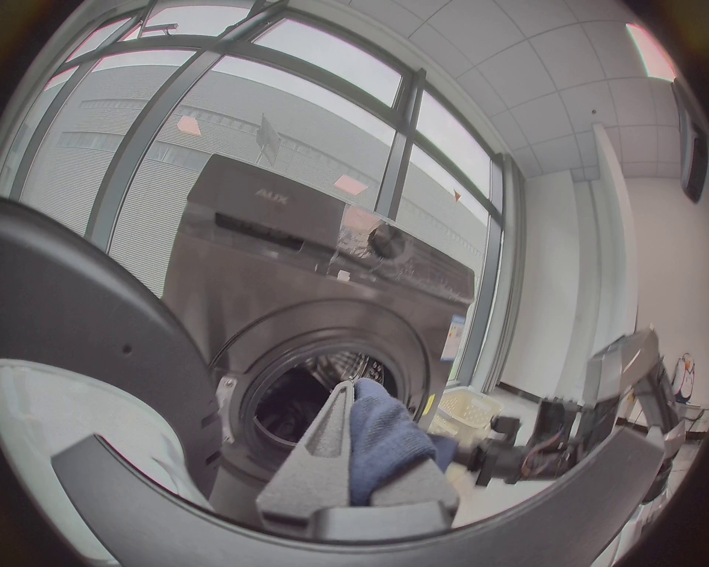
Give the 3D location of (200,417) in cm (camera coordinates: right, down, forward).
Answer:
(-17.5, 15.4, 15.2)

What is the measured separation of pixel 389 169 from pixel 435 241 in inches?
26.48

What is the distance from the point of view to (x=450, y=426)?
0.56 metres

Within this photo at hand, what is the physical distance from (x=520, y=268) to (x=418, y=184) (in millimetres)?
1597

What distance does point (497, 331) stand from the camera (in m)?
1.66

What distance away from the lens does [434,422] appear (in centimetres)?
62.1

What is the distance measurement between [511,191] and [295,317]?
271.2 cm

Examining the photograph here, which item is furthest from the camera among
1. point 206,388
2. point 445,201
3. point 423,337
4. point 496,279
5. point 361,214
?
point 496,279

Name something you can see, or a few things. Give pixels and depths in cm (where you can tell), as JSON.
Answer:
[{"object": "cream laundry basket", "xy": [464, 412], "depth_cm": 81.0}, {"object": "washing machine", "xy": [310, 289], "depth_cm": 26.5}, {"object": "blue garment", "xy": [388, 435]}, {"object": "drum", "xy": [291, 398], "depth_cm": 46.5}]

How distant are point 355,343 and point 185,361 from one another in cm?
23.6

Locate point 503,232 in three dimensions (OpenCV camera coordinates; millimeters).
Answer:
(1702, -579, 1809)

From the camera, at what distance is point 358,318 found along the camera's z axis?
0.31 meters

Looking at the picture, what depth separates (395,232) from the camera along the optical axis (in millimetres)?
306

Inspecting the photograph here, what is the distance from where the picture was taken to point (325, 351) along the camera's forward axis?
0.28 metres

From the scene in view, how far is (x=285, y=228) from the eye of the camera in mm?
233

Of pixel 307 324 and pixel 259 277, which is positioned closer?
pixel 259 277

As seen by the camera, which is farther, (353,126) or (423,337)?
(353,126)

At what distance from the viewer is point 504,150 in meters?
1.75
